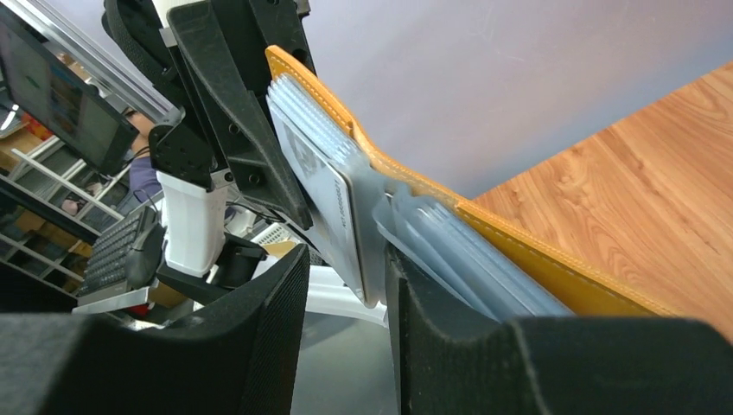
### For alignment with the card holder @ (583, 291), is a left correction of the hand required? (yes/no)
no

